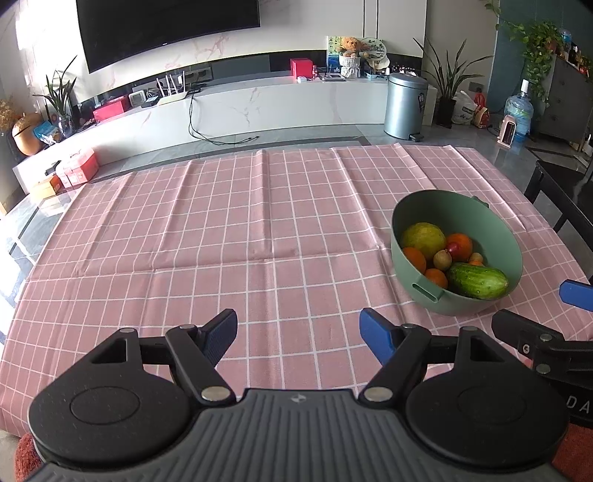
What is the depth value of the spot at pixel x=178, y=359? Tell me briefly. Answer: Looks like 0.075 m.
What is the depth value of the spot at pixel x=402, y=169? Tell me briefly. Answer: Looks like 0.564 m.
What is the depth value of the spot at pixel x=96, y=82? Tell me briefly. Answer: Looks like 1.341 m.
